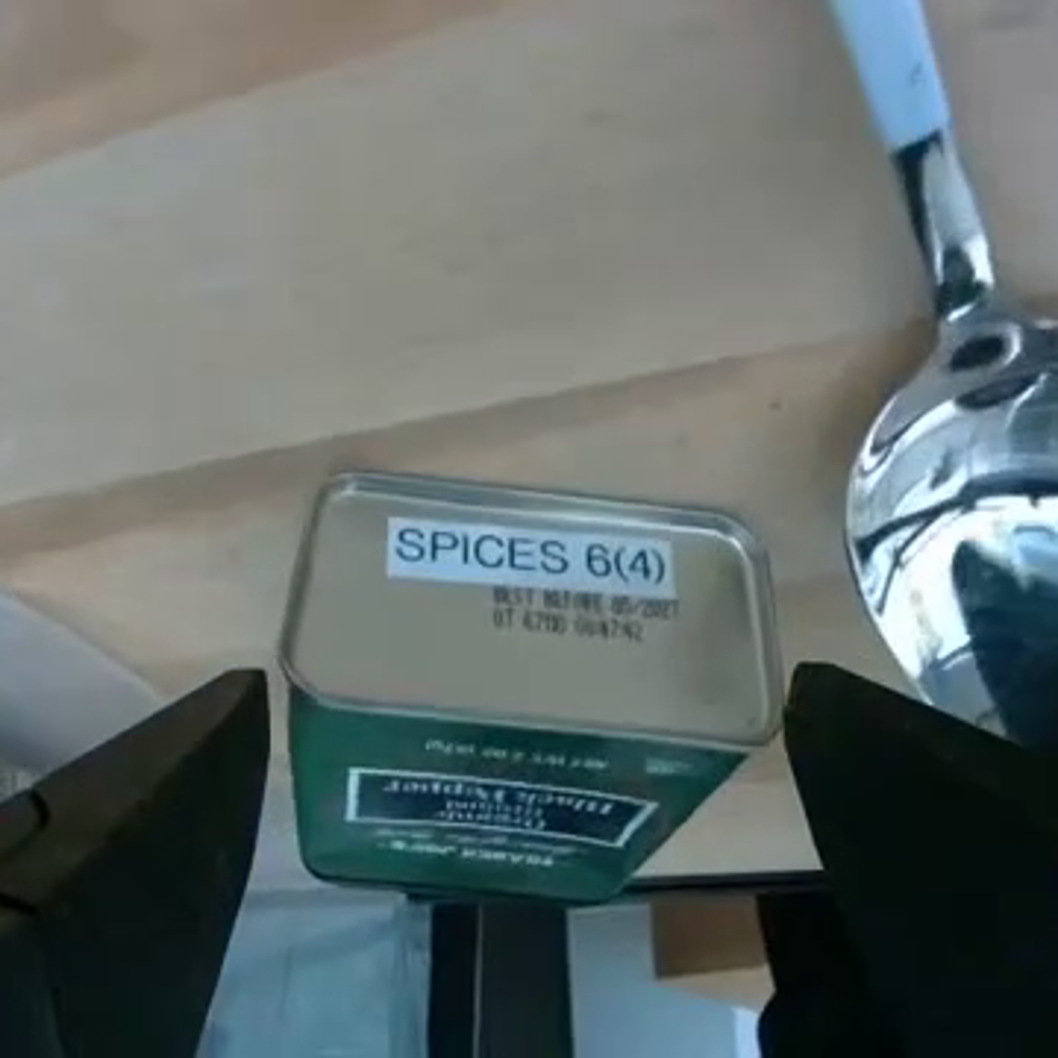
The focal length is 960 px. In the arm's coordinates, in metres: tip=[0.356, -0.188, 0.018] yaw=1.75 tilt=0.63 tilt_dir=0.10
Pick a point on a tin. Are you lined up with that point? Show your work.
Tin: pixel (530, 683)
Spot straight below the gripper: (531, 677)
Error right in the picture: about -0.001 m
Error up in the picture: about 0.000 m
Picture right, in the arm's axes = (cos(yaw), sin(yaw)) = (cos(1.75), sin(1.75)) = (-0.178, 0.984)
Picture up, in the arm's axes = (-sin(yaw), cos(yaw)) = (-0.984, -0.178)
Move = error right * picture right + error up * picture up = -0.001 * (-0.178, 0.984) + 0.000 * (-0.984, -0.178) = (0.000, -0.001) m
New position = tip + move = (0.356, -0.188) + (0.000, -0.001) = (0.356, -0.189) m
Distance to move = sqrt(0.000^2 + (-0.001)^2) = 0.001 m
Lined up (within 0.02 m)? 0.001 < 0.02, so yes
